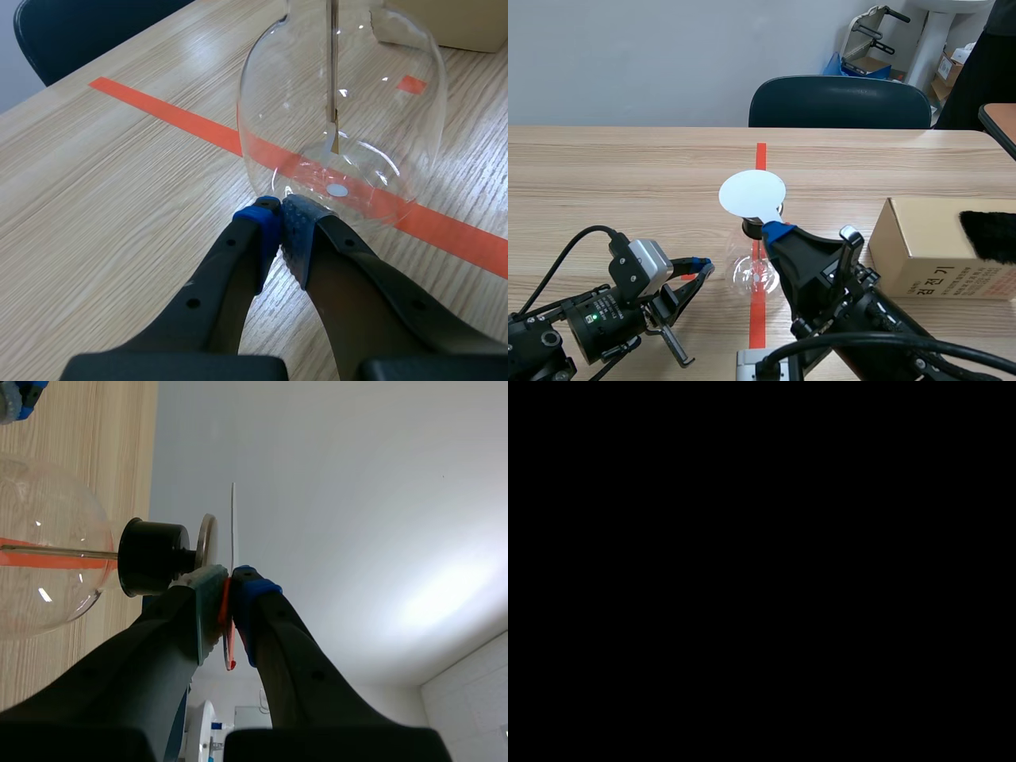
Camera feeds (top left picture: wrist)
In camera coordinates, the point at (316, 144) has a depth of 21.1cm.
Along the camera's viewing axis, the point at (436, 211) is 16.2cm out.
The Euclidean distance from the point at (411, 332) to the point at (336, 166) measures 14.4cm.
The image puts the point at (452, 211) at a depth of 16.0cm.
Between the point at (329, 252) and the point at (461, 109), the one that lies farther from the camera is the point at (461, 109).
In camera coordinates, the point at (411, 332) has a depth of 6.0cm.
